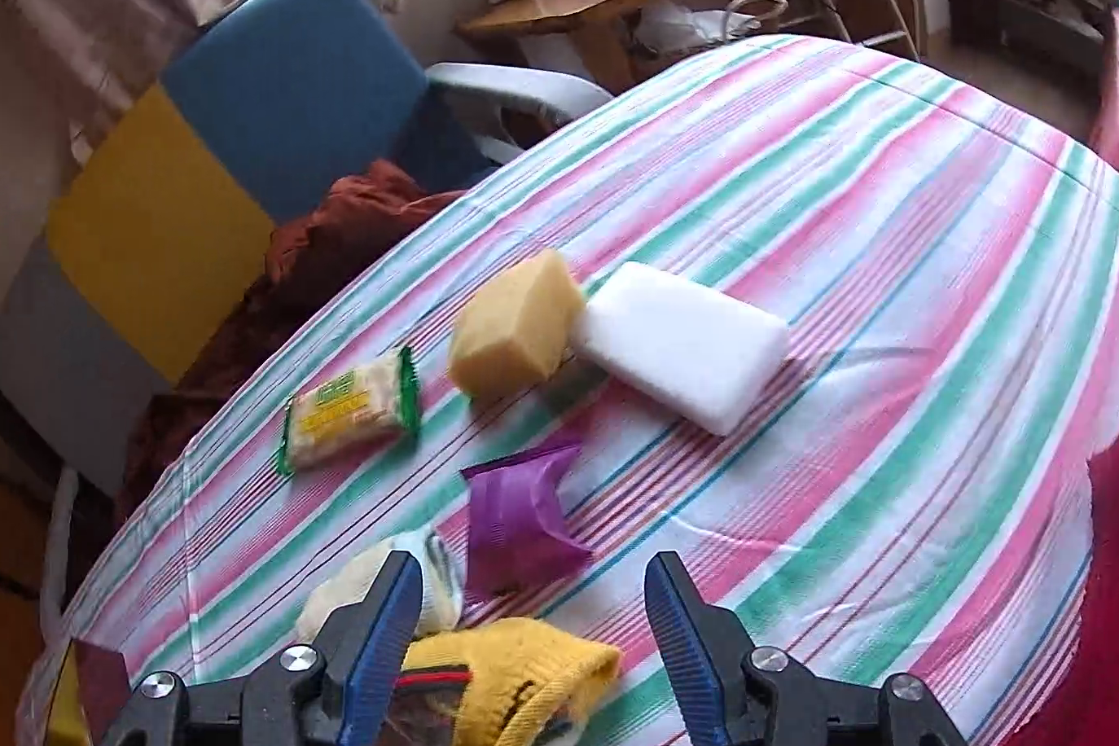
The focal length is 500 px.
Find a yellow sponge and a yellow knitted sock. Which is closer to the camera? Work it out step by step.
Yellow sponge: pixel (515, 340), depth ≈ 21.5 cm
Yellow knitted sock: pixel (520, 690), depth ≈ 14.6 cm
Depths: 14.6 < 21.5
Closer to the camera: yellow knitted sock
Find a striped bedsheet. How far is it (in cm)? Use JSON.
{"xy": [910, 315], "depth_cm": 18.1}
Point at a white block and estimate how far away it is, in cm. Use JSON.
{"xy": [682, 348], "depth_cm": 20.7}
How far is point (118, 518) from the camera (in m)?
0.58
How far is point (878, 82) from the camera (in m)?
0.27
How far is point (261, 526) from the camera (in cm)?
29.7
